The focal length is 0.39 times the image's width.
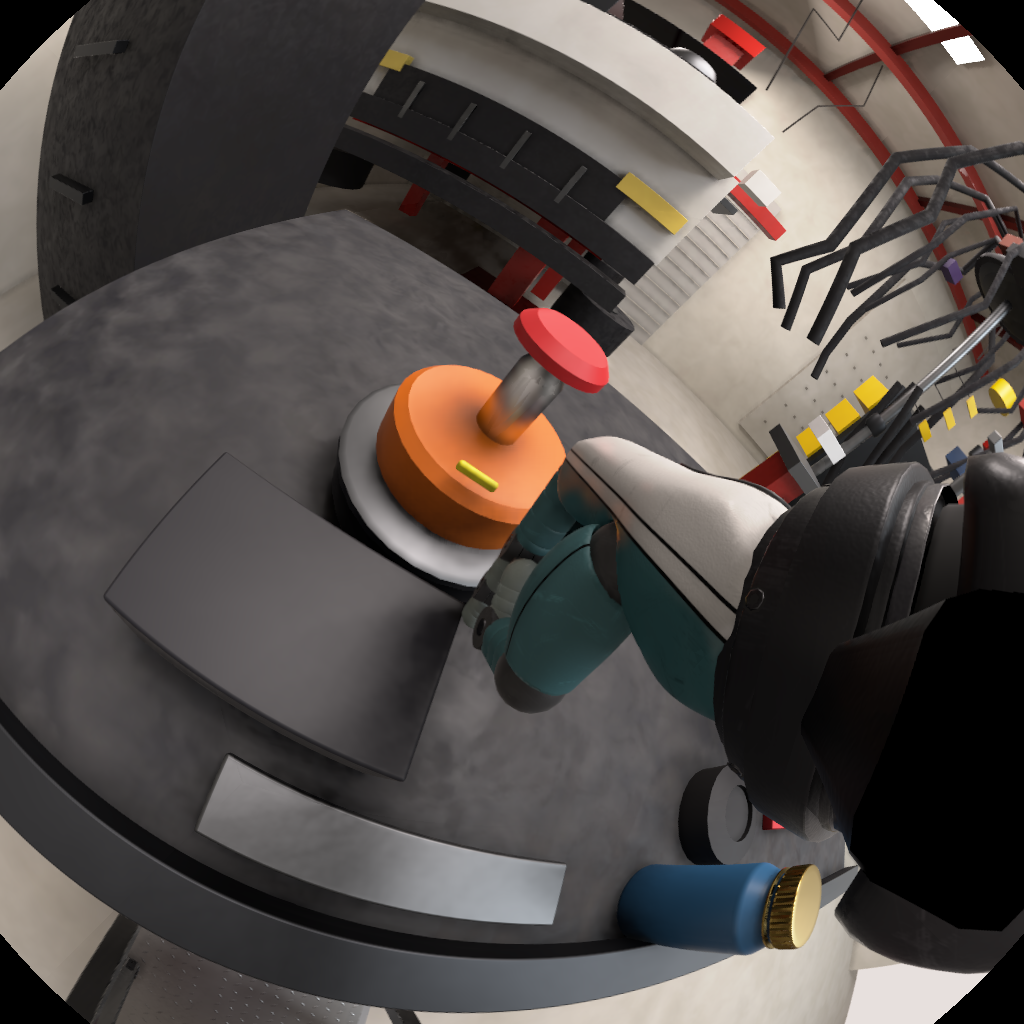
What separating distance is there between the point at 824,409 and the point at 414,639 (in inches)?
248.41

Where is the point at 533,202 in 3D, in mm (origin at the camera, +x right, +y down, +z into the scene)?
(97, -1393, 1423)

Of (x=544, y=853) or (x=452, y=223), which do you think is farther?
(x=452, y=223)

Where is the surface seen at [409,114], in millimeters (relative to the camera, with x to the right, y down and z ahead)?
(-478, -1855, 1159)

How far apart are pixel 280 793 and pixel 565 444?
40.6cm

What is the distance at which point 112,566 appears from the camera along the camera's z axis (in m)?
0.135

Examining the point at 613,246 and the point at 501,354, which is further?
the point at 613,246

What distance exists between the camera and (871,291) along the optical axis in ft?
10.018

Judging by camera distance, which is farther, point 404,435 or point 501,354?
point 501,354

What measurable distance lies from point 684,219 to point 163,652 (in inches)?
79.79

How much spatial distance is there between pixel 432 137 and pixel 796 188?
4336mm

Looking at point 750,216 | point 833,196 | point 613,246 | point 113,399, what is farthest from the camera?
point 833,196

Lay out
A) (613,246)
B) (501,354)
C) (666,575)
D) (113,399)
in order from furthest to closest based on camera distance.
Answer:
(613,246) > (501,354) > (113,399) > (666,575)

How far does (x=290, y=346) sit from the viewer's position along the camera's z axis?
28.5 cm

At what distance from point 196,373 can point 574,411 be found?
42.0 centimetres

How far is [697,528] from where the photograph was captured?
66 millimetres

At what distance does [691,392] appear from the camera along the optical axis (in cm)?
483.8

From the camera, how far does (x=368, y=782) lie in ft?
0.538

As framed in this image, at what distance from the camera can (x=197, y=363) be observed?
222 mm

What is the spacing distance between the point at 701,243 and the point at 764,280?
0.919 meters

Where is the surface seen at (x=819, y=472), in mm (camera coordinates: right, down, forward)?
(1729, -222, 1778)

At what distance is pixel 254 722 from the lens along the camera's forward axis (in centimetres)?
14.9

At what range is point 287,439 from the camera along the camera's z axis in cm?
24.3
